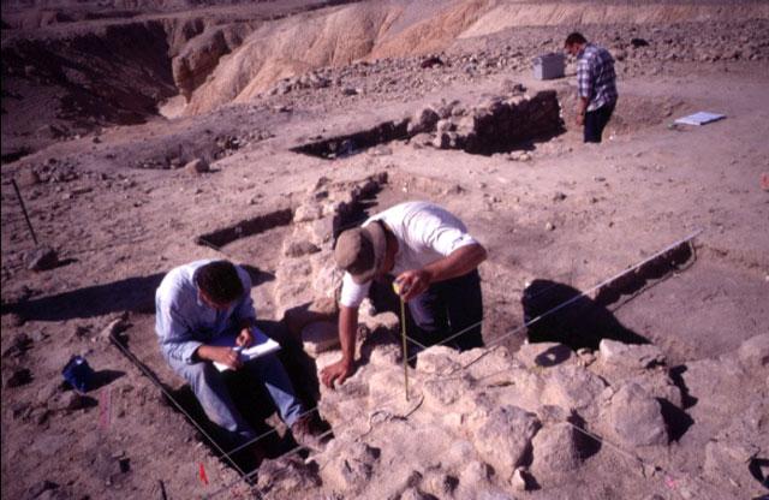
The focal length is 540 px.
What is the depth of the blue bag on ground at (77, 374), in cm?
364.1
